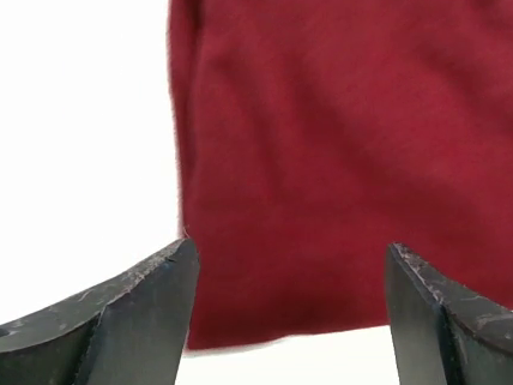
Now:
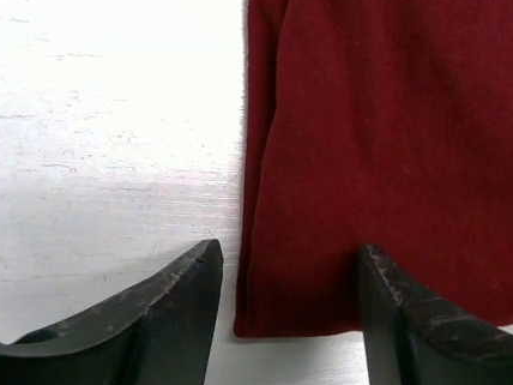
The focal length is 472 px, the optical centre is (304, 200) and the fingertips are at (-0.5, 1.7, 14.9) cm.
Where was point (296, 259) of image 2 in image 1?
[225, 285]
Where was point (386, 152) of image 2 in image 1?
[292, 187]
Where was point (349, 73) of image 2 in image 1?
[252, 126]
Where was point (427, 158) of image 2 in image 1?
[329, 187]
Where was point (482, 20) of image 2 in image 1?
[362, 69]
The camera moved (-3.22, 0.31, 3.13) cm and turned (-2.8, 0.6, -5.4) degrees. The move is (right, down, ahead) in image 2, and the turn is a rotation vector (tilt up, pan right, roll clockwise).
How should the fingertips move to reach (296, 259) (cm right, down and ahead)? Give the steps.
In image 1: (225, 285)
Lens distortion: small
With the camera's turn undone = (225, 285) rotated by (2.8, -0.6, 5.4) degrees = (214, 254)
Shift in x = 214 - 296 = -82 px
Pixels from centre = 214 - 304 = -90 px
Depth = (focal length * move right - pixels from centre * move ahead) / shift = (472 * (-3.22) - (-90) * 3.13) / (-82) = (-1519.84 - (-281.7)) / (-82) = -1238.14 / (-82) = 15.1 cm
Right of the camera = (x - centre x) * depth / focal length = (296 - 304) * 15.1 / 472 = -0.3 cm
Down from the camera = (y - centre y) * depth / focal length = (259 - 200) * 15.1 / 472 = 1.9 cm
From the fingertips = (right, down, depth) - fingertips = (-0.3, 1.9, 15.1) - (-0.5, 1.7, 14.9) = (0.2, 0.2, 0.2) cm
Between the fingers? yes
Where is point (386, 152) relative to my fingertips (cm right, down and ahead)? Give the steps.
In image 1: (292, 187)
Lens distortion: small
With the camera's turn undone = (292, 187) rotated by (2.8, -0.6, 5.4) degrees = (289, 163)
Shift in x = 289 - 386 = -97 px
Pixels from centre = 289 - 304 = -15 px
Depth = (focal length * move right - pixels from centre * move ahead) / shift = (472 * (-3.22) - (-15) * 3.13) / (-97) = (-1519.84 - (-46.95)) / (-97) = -1472.89 / (-97) = 15.2 cm
Right of the camera = (x - centre x) * depth / focal length = (386 - 304) * 15.2 / 472 = 2.6 cm
Down from the camera = (y - centre y) * depth / focal length = (152 - 200) * 15.2 / 472 = -1.5 cm
From the fingertips = (right, down, depth) - fingertips = (2.6, -1.5, 15.2) - (-0.5, 1.7, 14.9) = (3.1, -3.2, 0.3) cm
Between the fingers? no
